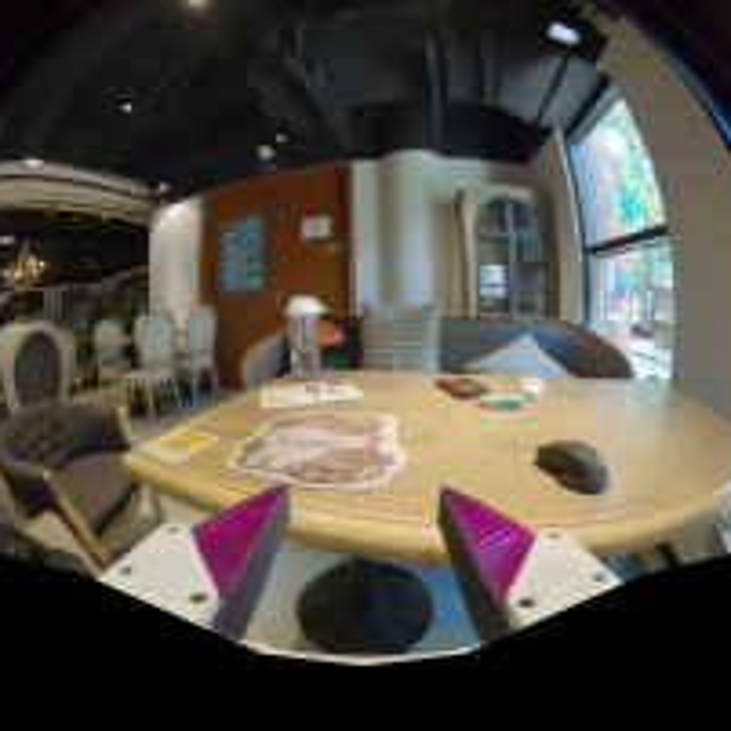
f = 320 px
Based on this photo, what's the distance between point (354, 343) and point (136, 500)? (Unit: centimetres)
I'd say 136cm.
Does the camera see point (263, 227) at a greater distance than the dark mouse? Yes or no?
yes
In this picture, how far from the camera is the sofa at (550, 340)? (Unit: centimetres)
Its depth is about 159cm.
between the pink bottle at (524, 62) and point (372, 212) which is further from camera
I can't answer that: there isn't a pink bottle in the photo.
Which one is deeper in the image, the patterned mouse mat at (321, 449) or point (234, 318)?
point (234, 318)
